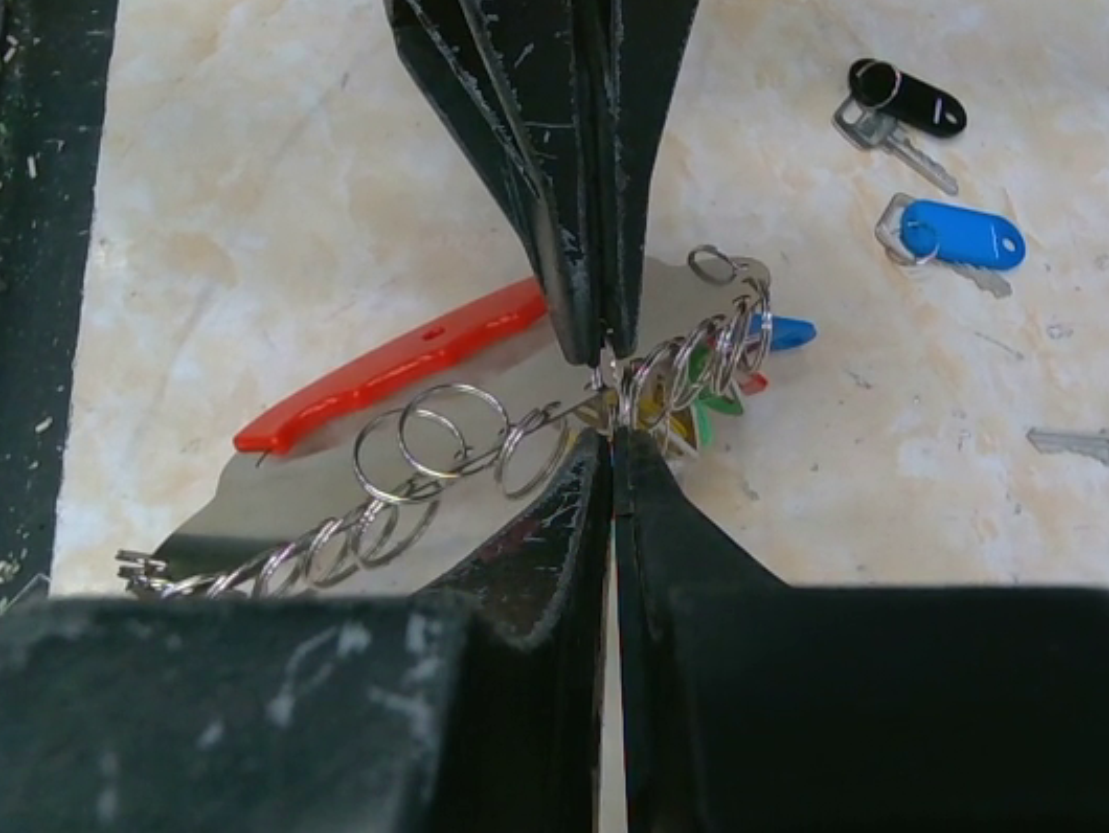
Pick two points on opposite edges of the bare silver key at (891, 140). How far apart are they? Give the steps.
Physical size: about 4.4 cm
Edges: (838, 112), (944, 168)
Size in pixels = sqrt((944 - 838)^2 + (168 - 112)^2) = 120 px
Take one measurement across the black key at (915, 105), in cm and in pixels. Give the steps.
Physical size: about 4.8 cm
Edges: (849, 72), (963, 129)
Size in pixels = sqrt((963 - 849)^2 + (129 - 72)^2) = 127 px
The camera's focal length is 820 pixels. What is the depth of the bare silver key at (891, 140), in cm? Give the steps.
Depth = focal length * physical size / size in pixels = 820 * 4.4 / 120 = 30.1 cm
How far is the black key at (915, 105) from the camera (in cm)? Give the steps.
Depth = focal length * physical size / size in pixels = 820 * 4.8 / 127 = 31.0 cm
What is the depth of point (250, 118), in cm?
25.7
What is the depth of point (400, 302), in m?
0.25
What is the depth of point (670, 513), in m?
0.10
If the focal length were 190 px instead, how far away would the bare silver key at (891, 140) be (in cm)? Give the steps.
Depth = focal length * physical size / size in pixels = 190 * 4.4 / 120 = 7.0 cm
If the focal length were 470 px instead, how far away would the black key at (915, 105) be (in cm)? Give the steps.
Depth = focal length * physical size / size in pixels = 470 * 4.8 / 127 = 17.8 cm
